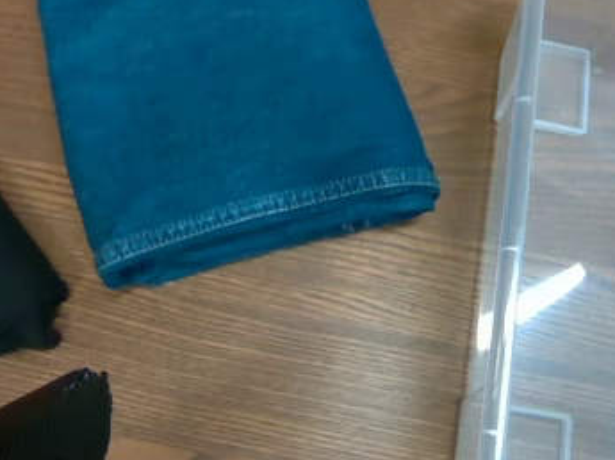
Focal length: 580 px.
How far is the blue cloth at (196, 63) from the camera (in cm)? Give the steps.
Physical size ≈ 21.3 cm
Edges: (56, 100), (372, 18)
Size in pixels = sqrt((372 - 56)^2 + (100 - 18)^2) = 326 px
Distance from the camera = focal length * physical size / size in pixels = 580 * 21.3 / 326 = 37.9 cm
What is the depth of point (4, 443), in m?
0.071
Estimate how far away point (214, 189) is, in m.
0.339
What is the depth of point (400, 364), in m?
0.375
